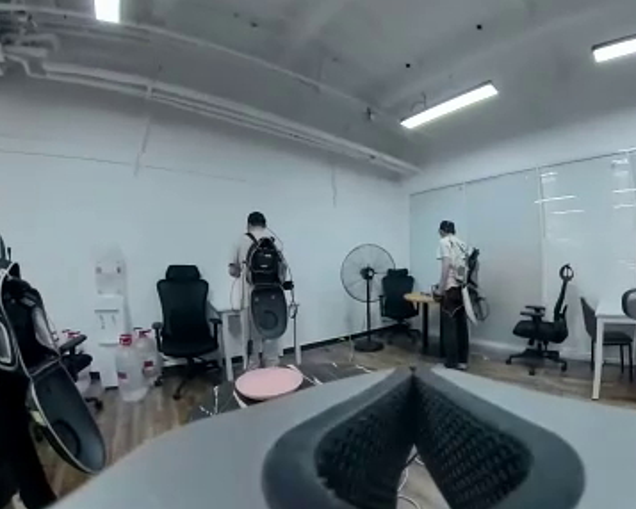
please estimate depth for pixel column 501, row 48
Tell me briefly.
It's roughly 188 cm from the lens.
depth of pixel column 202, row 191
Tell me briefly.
Somewhere near 301 cm.
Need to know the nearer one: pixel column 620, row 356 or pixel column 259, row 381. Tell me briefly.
Pixel column 259, row 381.
